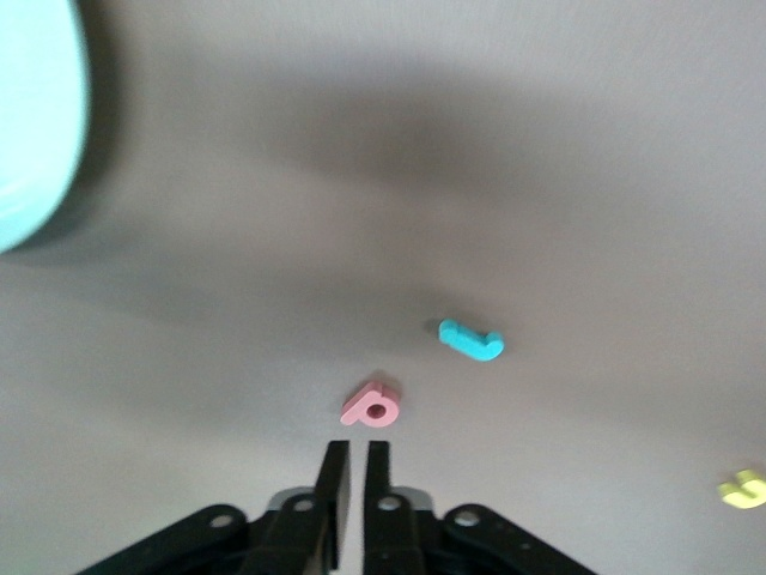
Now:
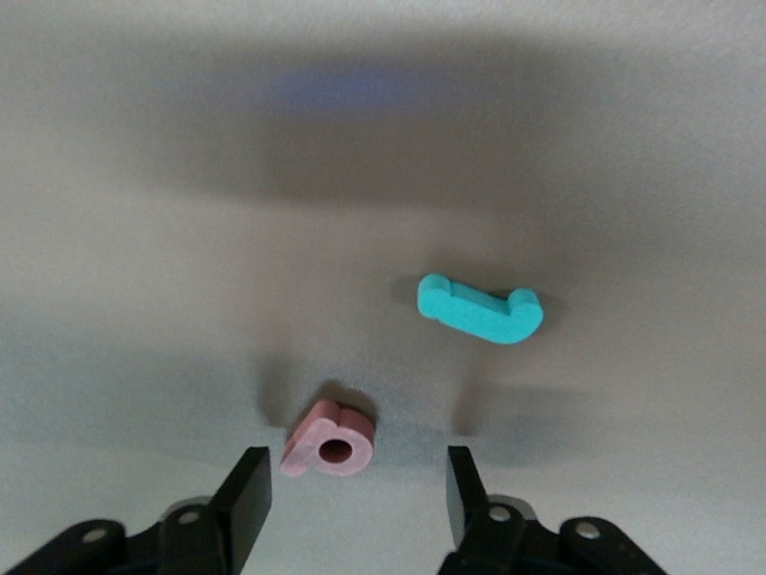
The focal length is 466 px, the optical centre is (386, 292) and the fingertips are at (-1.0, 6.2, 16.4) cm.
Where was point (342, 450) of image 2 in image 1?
[380, 411]
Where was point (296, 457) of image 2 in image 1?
[351, 413]
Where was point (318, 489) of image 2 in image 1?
[362, 433]
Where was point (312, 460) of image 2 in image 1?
[361, 415]
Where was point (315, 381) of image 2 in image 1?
[369, 369]
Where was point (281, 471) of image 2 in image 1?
[341, 421]
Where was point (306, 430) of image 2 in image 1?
[361, 398]
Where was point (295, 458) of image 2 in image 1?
[351, 413]
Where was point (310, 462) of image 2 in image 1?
[360, 417]
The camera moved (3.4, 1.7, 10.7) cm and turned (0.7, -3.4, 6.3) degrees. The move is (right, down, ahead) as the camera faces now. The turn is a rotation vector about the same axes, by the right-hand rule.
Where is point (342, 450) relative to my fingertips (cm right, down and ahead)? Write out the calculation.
Same point in image 1: (380, 411)
Lens distortion: small
With the camera's turn undone = (380, 411) rotated by (-0.7, 3.4, -6.3) degrees = (421, 416)
Shift in x = 421 - 342 = 79 px
Pixels from centre = 421 - 386 = 35 px
Depth = (focal length * move right - pixels from centre * move ahead) / shift = (466 * 3.4 - 35 * 10.7) / 79 = (1584.4 - 374.5) / 79 = 1209.9 / 79 = 15.3 cm
Right of the camera = (x - centre x) * depth / focal length = (342 - 386) * 15.3 / 466 = -1.4 cm
Down from the camera = (y - centre y) * depth / focal length = (450 - 292) * 15.3 / 466 = 5.2 cm
Offset = (right, down, depth) - fingertips = (-1.4, 5.2, 15.3) - (-1.0, 6.2, 16.4) = (-0.4, -1.0, -1.1) cm
If I closed now, would that point be between the fingertips? maybe
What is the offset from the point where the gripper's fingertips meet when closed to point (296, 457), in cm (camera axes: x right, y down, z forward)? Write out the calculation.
Same point in image 1: (351, 413)
Lens distortion: small
With the camera's turn undone = (351, 413) rotated by (-0.7, 3.4, -6.3) degrees = (392, 420)
Shift in x = 392 - 296 = 96 px
Pixels from centre = 392 - 386 = 6 px
Depth = (focal length * move right - pixels from centre * move ahead) / shift = (466 * 3.4 - 6 * 10.7) / 96 = (1584.4 - 64.2) / 96 = 1520.2 / 96 = 15.8 cm
Right of the camera = (x - centre x) * depth / focal length = (296 - 386) * 15.8 / 466 = -3.1 cm
Down from the camera = (y - centre y) * depth / focal length = (457 - 292) * 15.8 / 466 = 5.6 cm
Offset = (right, down, depth) - fingertips = (-3.1, 5.6, 15.8) - (-1.0, 6.2, 16.4) = (-2.1, -0.6, -0.6) cm
If I closed now, would that point be between the fingertips? maybe
